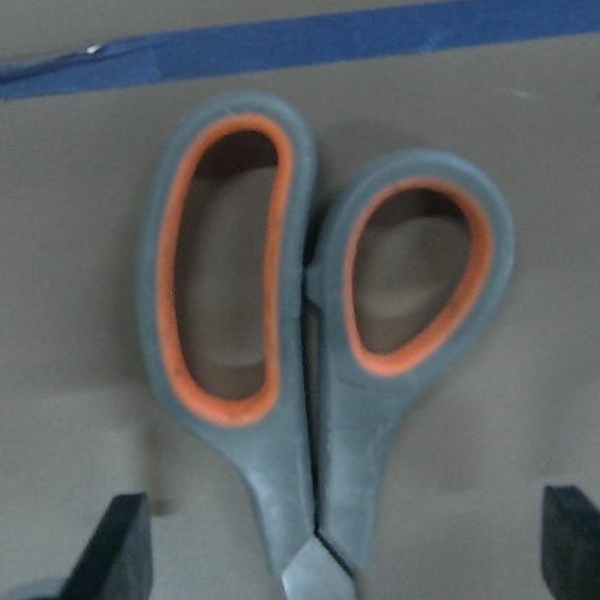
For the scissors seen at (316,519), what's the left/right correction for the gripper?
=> 0.7 centimetres to the left
